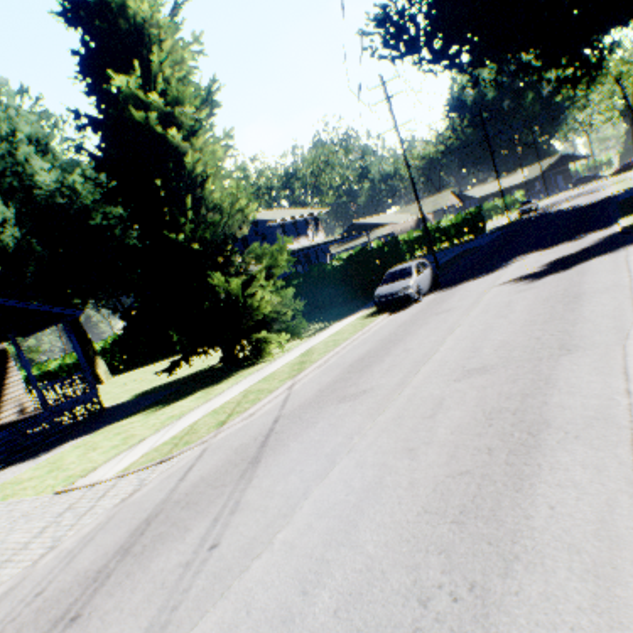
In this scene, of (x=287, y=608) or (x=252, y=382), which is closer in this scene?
(x=287, y=608)

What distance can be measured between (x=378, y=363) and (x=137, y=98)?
13999mm

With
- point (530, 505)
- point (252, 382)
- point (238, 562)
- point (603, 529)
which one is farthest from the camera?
point (252, 382)

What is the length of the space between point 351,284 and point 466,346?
24.0 metres

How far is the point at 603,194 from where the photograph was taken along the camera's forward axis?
173 feet

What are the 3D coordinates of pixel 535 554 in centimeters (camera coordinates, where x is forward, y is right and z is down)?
(449, 193, 210)

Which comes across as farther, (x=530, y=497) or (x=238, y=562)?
(x=238, y=562)

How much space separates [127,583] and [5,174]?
33.5 m

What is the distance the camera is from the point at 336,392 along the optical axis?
12776 millimetres

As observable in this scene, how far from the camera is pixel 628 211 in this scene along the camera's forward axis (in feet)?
94.1

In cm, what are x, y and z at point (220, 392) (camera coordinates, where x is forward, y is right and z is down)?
(1788, -320, 261)

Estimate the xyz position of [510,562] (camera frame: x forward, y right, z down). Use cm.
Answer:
(450, 171, 217)

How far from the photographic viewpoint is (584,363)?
885 cm

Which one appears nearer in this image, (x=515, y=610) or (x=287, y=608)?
(x=515, y=610)

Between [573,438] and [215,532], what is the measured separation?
15.9ft

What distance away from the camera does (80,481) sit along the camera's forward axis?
491 inches

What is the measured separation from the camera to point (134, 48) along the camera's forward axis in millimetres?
22264

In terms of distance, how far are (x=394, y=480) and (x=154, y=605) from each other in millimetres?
3276

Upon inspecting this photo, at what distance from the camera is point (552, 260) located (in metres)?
21.5

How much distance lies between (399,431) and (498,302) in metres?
9.43

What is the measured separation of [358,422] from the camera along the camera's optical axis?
9.83 metres

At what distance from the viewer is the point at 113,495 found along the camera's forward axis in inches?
415

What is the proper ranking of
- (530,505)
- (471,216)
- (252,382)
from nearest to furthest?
(530,505), (252,382), (471,216)
